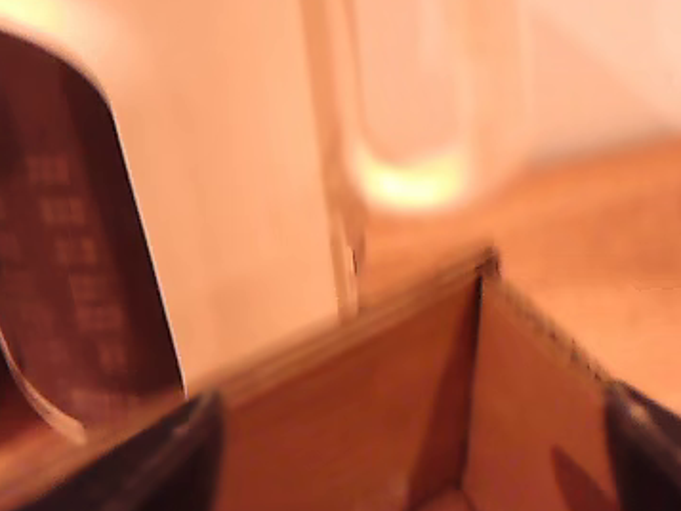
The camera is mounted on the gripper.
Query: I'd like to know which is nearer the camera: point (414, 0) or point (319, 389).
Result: Point (319, 389).
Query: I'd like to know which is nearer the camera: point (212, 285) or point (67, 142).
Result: Point (67, 142).
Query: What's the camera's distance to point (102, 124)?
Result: 24.0 centimetres.
